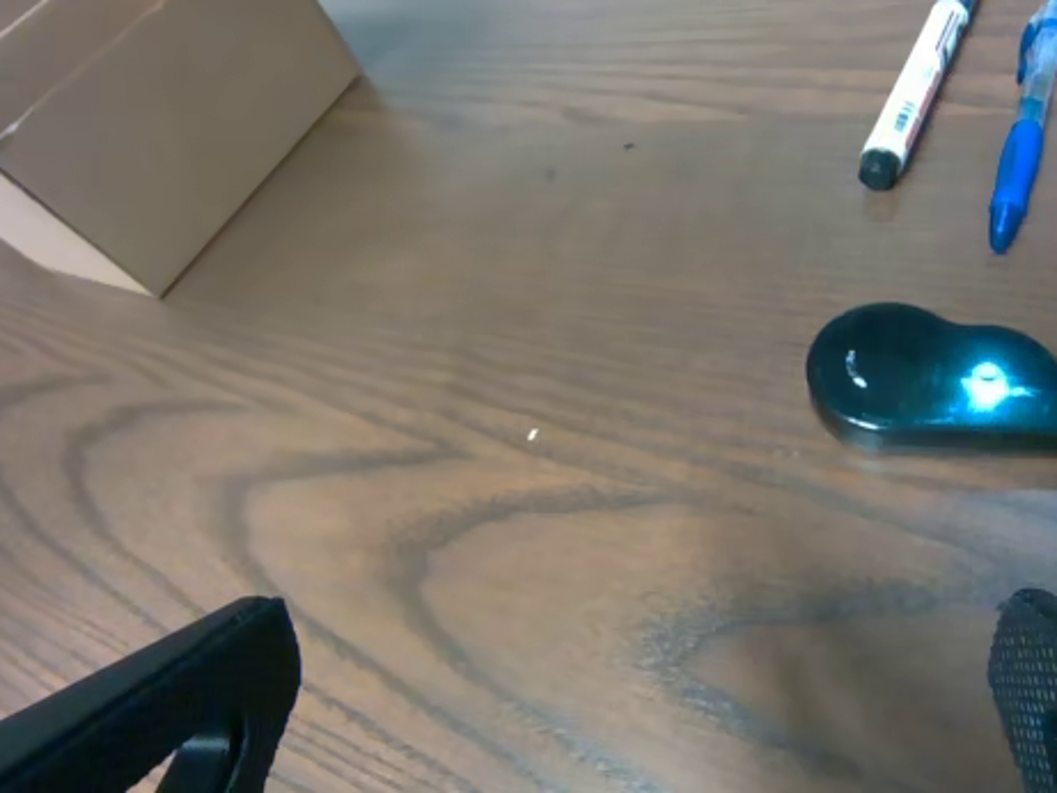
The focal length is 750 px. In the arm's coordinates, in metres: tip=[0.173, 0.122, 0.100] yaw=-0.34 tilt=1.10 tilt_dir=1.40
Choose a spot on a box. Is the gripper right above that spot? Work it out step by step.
Box: at (104, 131)
Going straight down, the gripper lands at: (782, 786)
Error right in the image ≈ -0.277 m
Error up in the image ≈ 0.272 m
Image right, in the arm's axes = (cos(yaw), sin(yaw)) = (cos(-0.34), sin(-0.34)) = (0.943, -0.333)
Image up, in the arm's axes = (-sin(yaw), cos(yaw)) = (0.333, 0.943)
Move = error right × image right + error up × image up = -0.277 × (0.943, -0.333) + 0.272 × (0.333, 0.943) = (-0.171, 0.349) m
New position = tip + move = (0.173, 0.122) + (-0.171, 0.349) = (0.002, 0.471) m
Length of the move = √((-0.171)² + 0.349²) = 0.389 m
Lined up (within 0.02 m)? 0.389 ≥ 0.02, so no
